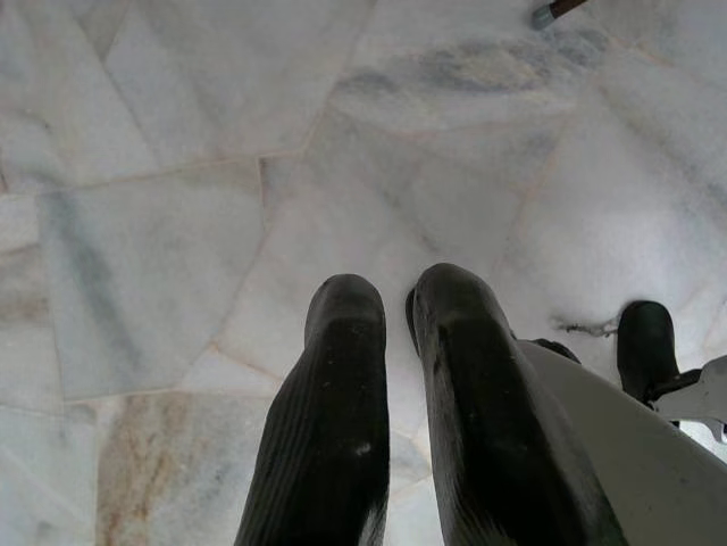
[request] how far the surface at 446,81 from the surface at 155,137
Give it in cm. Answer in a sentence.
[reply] A straight line from the surface at 446,81 to the surface at 155,137 would be 44.9 centimetres long.
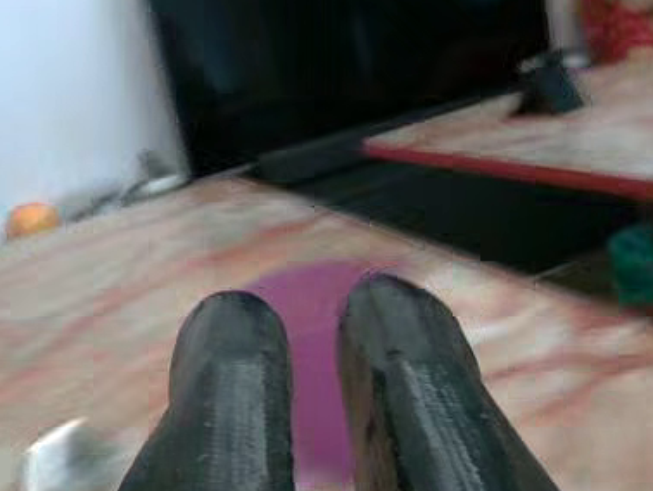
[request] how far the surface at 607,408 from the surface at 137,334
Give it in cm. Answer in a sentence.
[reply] A straight line from the surface at 607,408 to the surface at 137,334 would be 32.9 centimetres long.
